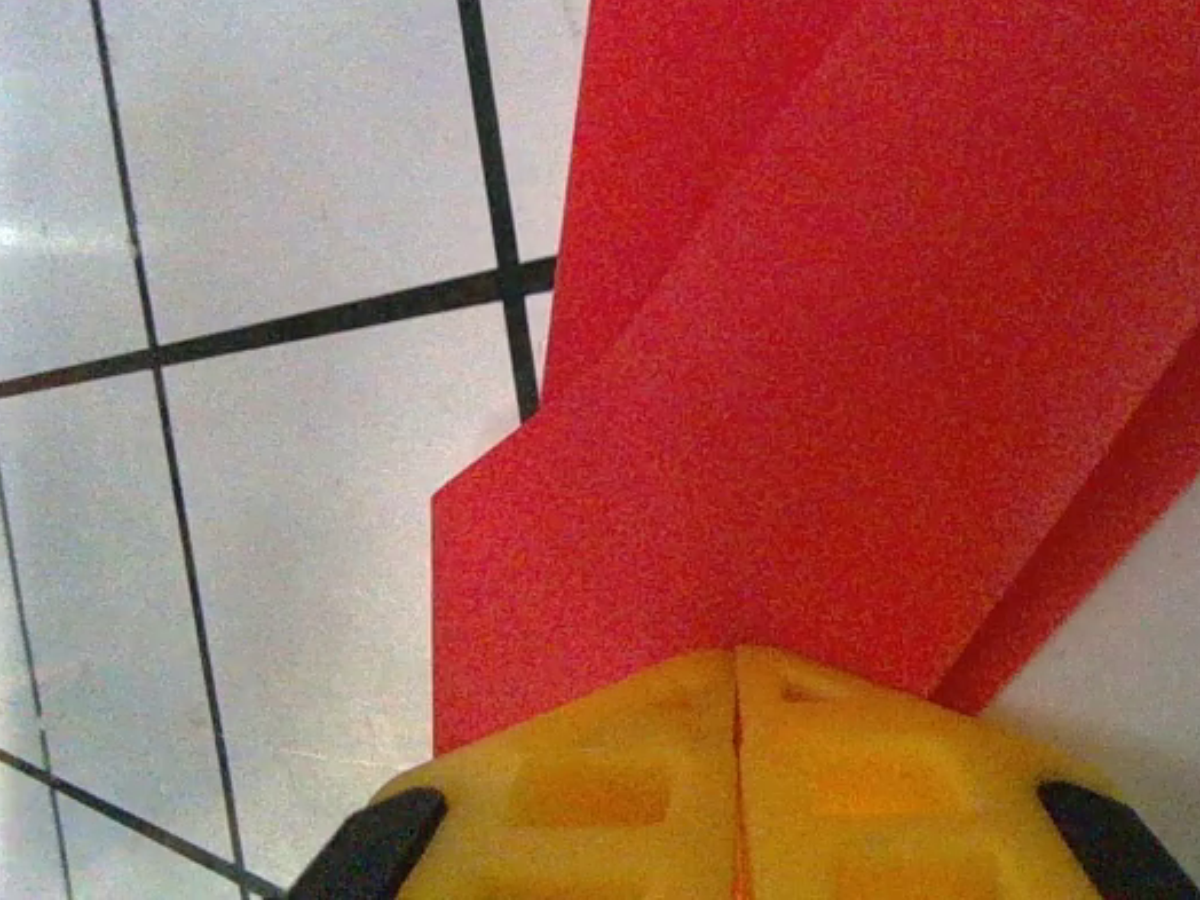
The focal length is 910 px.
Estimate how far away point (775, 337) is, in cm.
8.4
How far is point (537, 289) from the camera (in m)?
0.11
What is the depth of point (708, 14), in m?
0.09
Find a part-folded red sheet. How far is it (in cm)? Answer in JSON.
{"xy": [956, 253], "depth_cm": 7.4}
